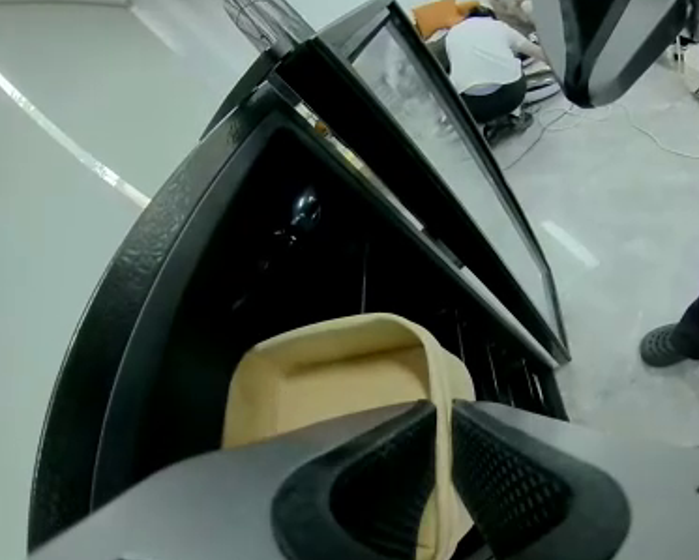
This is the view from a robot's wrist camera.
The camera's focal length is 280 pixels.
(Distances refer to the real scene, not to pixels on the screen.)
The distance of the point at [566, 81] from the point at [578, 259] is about 1.103m.
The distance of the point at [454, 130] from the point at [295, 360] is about 0.569m.
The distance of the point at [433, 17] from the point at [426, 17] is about 0.085m.
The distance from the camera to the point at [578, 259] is 0.866m.
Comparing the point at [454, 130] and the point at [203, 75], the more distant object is the point at [203, 75].
